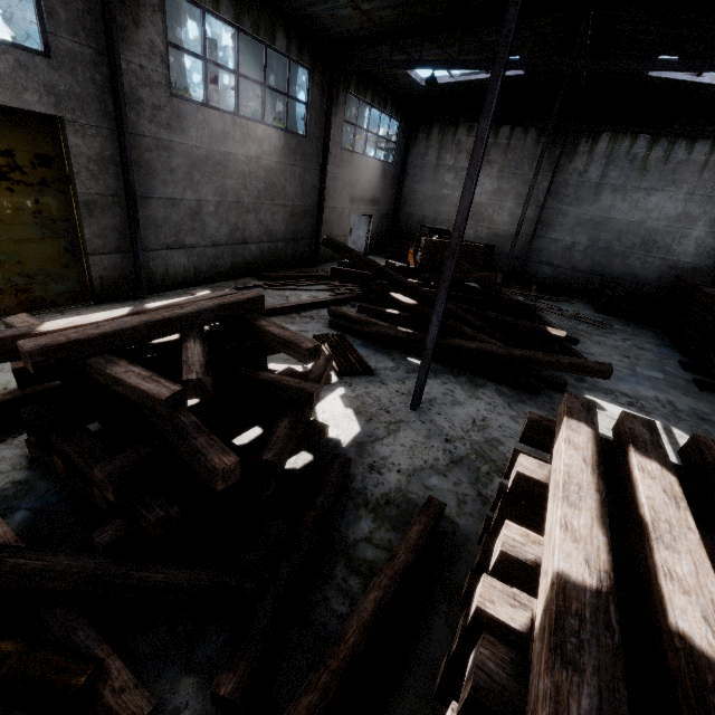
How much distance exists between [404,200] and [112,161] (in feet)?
53.7

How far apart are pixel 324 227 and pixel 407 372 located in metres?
10.6

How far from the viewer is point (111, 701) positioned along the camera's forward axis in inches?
92.0

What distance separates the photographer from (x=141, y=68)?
8000 mm

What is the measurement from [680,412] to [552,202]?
13.6m

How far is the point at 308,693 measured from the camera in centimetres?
251

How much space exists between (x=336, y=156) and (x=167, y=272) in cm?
909

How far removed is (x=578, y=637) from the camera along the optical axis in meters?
1.40

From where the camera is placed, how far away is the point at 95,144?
7719 millimetres

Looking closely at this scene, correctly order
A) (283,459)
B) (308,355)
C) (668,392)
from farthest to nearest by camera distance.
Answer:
(668,392)
(308,355)
(283,459)

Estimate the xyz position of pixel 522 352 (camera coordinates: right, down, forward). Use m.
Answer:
(3.47, -0.11, 7.53)

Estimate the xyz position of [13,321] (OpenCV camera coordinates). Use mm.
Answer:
(-3874, -409, 4031)

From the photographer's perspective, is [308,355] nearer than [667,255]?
Yes

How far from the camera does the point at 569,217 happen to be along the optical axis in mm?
17703

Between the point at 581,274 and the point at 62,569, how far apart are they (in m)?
21.5

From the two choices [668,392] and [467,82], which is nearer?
[668,392]

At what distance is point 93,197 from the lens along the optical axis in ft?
26.2

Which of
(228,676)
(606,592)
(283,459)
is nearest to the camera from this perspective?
(606,592)

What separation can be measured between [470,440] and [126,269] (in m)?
9.15

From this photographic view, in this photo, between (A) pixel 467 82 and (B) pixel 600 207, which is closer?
(A) pixel 467 82

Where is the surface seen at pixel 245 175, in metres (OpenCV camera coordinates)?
(-3.57, -5.78, 11.38)

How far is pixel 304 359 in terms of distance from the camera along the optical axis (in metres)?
4.26

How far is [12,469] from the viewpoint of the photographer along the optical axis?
13.6ft
